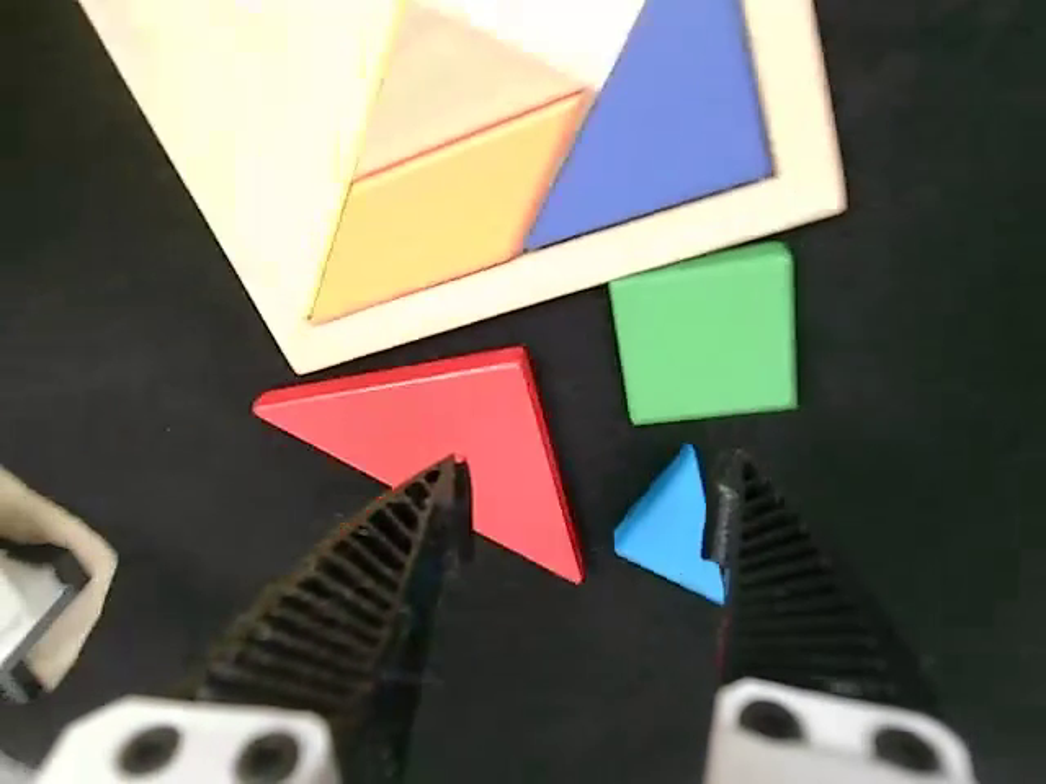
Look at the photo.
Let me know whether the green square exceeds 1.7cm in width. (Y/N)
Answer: Y
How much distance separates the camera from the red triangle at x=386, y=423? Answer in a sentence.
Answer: The range from the camera to the red triangle at x=386, y=423 is 18.4cm.
